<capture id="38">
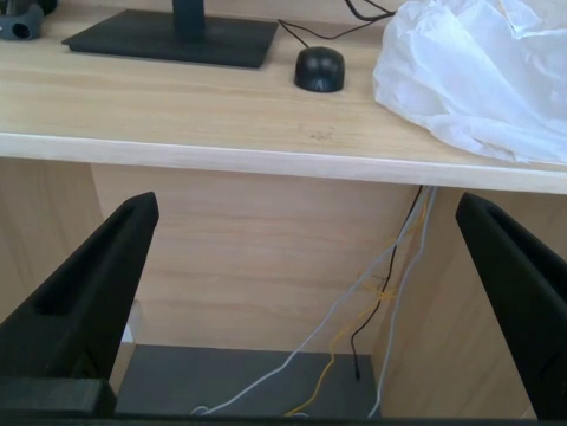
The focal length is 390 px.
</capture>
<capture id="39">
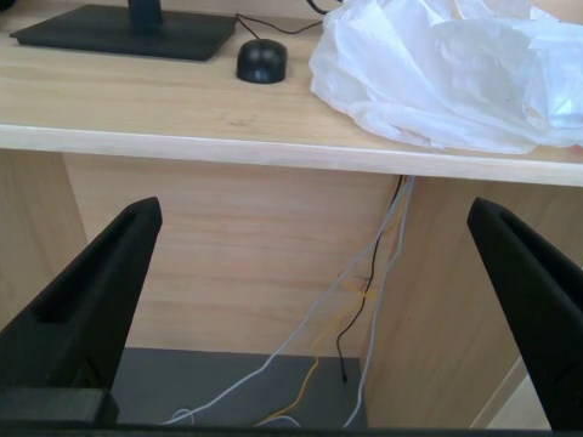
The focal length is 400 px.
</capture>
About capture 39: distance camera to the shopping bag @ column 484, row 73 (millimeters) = 249
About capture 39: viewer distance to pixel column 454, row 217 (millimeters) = 617
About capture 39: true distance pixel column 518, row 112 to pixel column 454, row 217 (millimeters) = 400
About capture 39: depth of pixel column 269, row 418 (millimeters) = 1001
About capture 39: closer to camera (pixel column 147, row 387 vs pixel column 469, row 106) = pixel column 469, row 106
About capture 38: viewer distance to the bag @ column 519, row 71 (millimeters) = 277
